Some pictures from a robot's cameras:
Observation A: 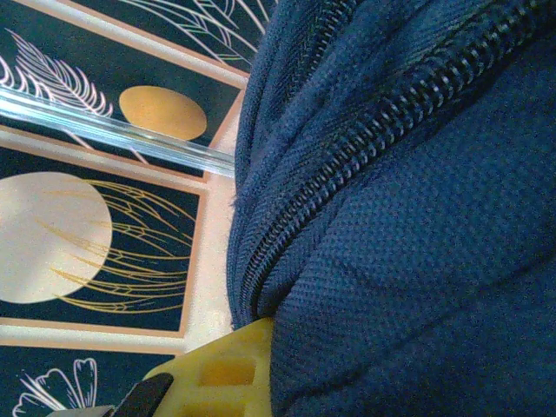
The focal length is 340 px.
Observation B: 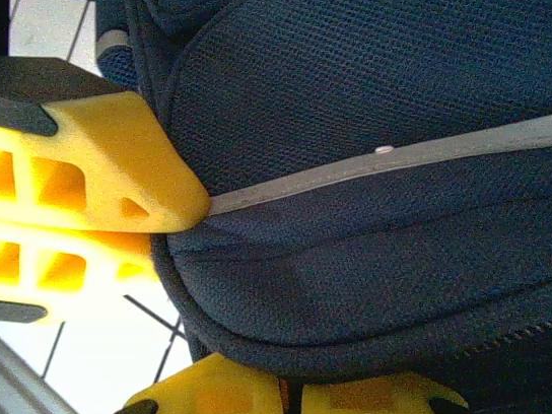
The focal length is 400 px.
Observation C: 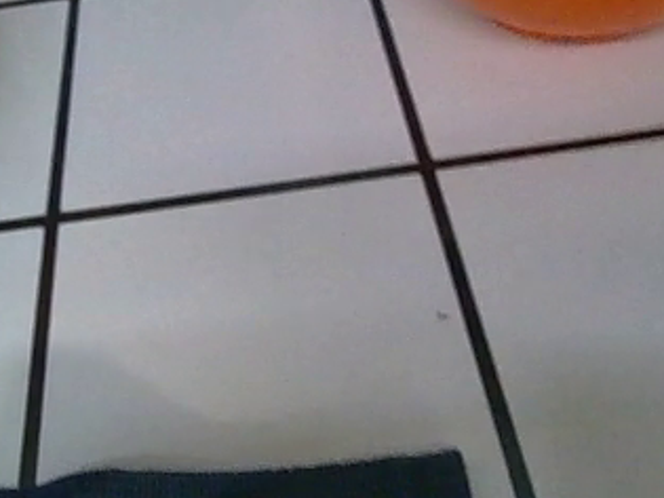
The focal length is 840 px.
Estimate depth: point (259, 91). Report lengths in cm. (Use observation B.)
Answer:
about 10.9 cm
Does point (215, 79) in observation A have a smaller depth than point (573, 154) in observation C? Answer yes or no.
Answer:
no
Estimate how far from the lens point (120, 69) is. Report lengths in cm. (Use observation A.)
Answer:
about 61.0 cm
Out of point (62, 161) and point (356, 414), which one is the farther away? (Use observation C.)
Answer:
point (62, 161)
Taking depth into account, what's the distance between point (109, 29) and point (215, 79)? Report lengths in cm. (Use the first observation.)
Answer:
about 18.1 cm
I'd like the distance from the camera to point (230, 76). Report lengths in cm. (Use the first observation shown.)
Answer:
about 61.3 cm
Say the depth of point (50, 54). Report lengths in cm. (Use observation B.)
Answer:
about 35.2 cm
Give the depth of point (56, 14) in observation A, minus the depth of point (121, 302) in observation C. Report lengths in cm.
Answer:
31.3 cm
